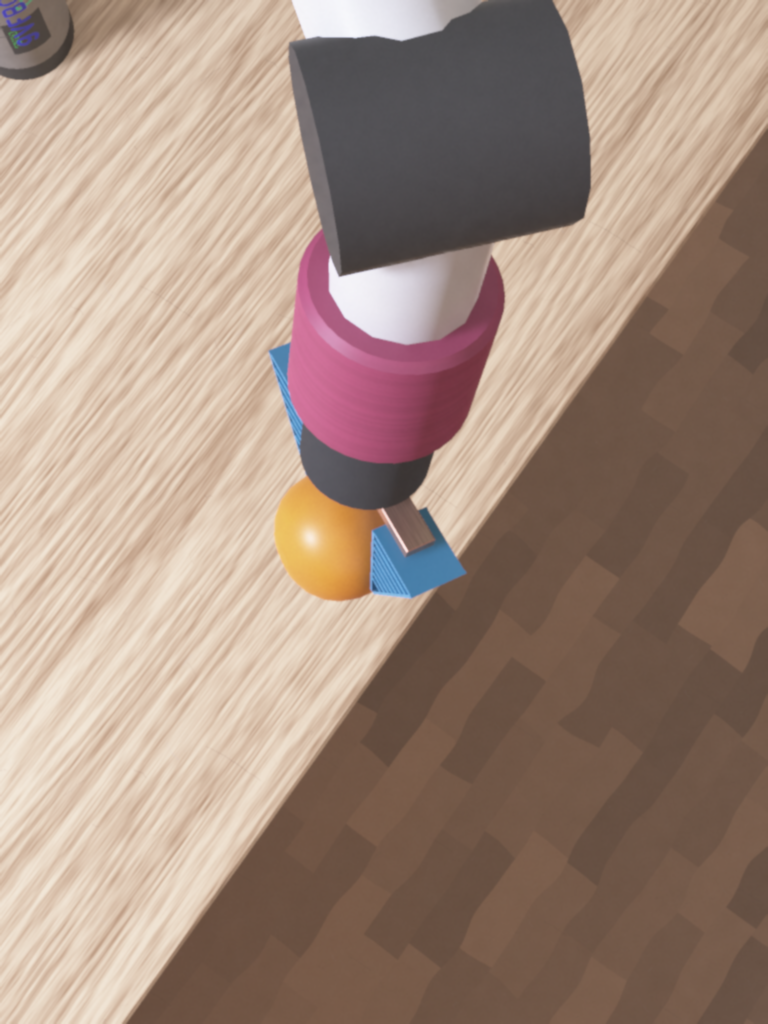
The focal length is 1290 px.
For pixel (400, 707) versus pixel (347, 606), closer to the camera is pixel (347, 606).
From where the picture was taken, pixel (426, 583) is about 1.7 feet away.
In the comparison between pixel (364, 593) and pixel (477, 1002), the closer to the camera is pixel (364, 593).
